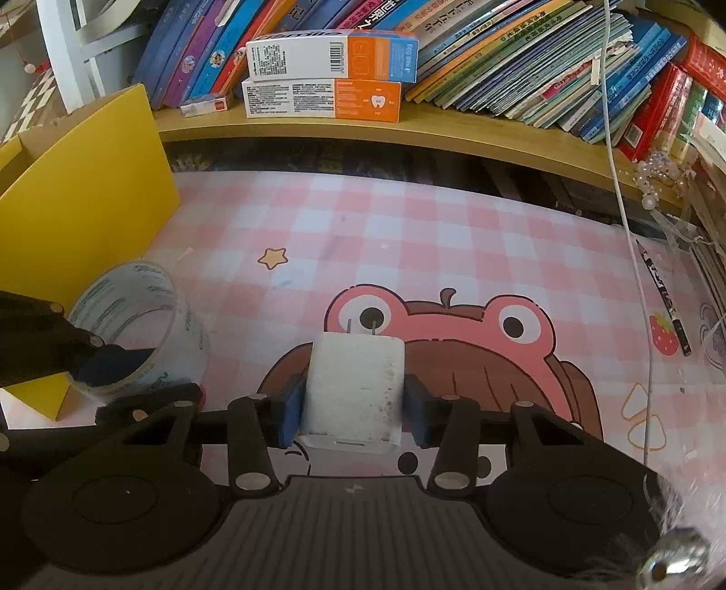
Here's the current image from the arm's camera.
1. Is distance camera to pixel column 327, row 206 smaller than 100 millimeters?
no
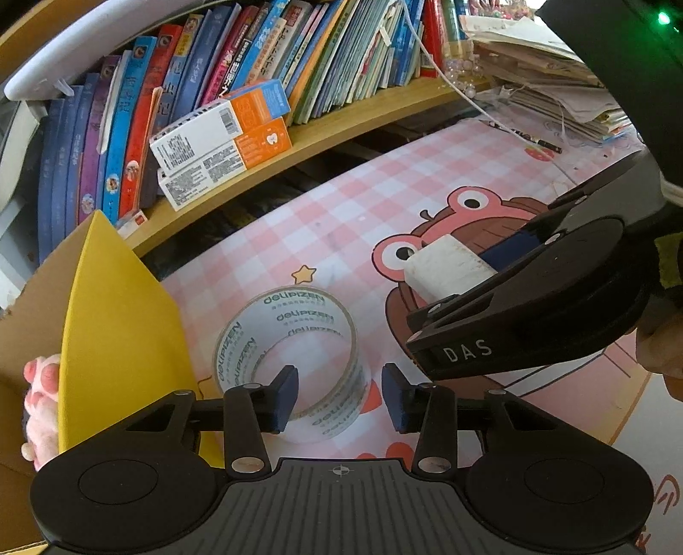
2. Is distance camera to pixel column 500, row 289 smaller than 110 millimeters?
yes
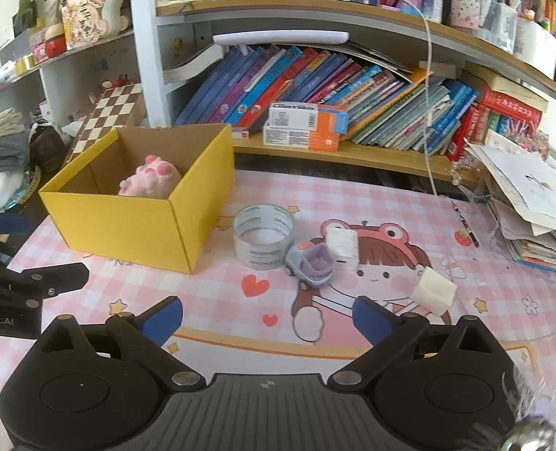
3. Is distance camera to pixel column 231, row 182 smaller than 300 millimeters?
no
